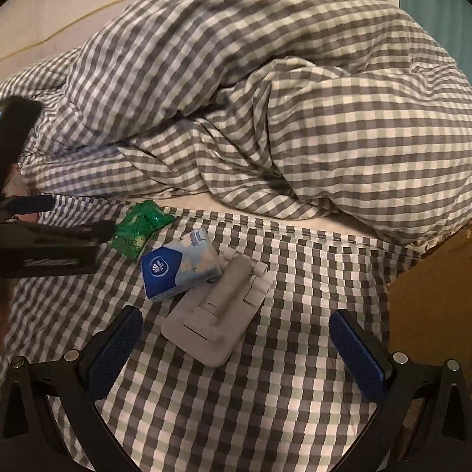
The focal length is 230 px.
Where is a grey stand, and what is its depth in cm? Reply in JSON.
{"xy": [219, 316], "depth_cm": 18.1}
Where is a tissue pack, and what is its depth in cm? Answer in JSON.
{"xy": [179, 265], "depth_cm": 19.7}
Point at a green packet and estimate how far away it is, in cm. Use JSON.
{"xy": [141, 227], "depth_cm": 24.5}
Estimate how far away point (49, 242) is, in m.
0.097
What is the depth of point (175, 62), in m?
0.163
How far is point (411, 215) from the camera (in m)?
0.184
